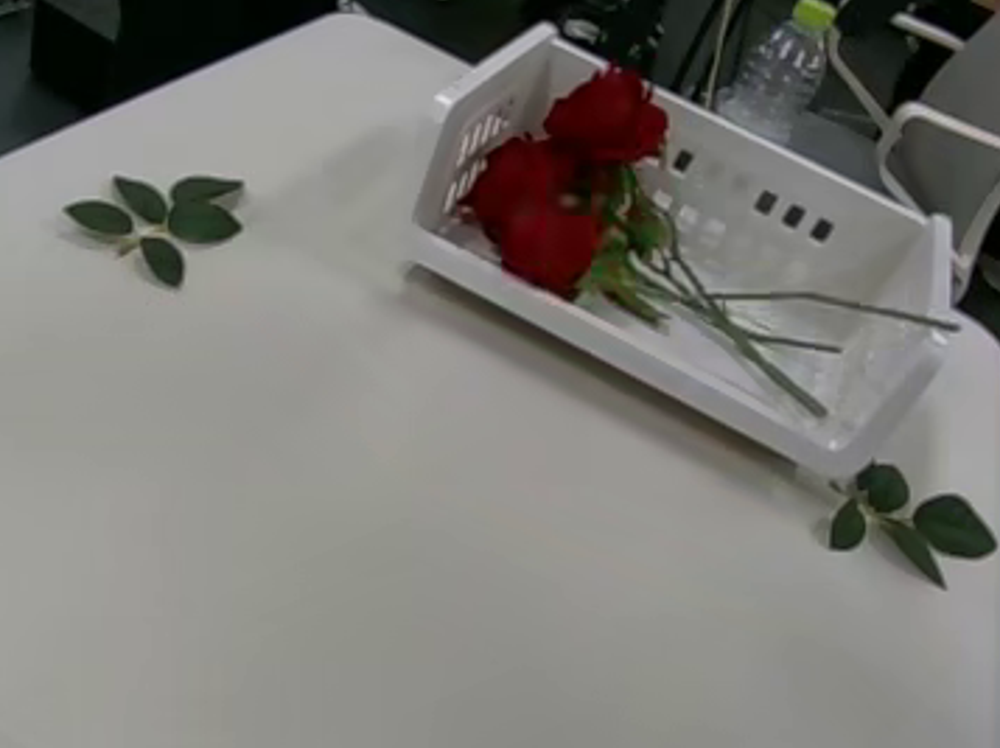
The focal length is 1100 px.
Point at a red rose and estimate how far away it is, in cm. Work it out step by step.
Location: (617, 113)
Opposite edges: (573, 151), (652, 98)
Span in pixels = √((652 - 573)² + (151 - 98)²) = 95 px
Actual span ≈ 7.0 cm
Depth = focal length · actual span / span in pixels = 1100 · 7.0 / 95 = 81.1 cm
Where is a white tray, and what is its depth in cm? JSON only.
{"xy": [732, 208], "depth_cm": 90.2}
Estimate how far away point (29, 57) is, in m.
2.422
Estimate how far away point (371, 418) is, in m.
0.660
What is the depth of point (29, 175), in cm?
74.4
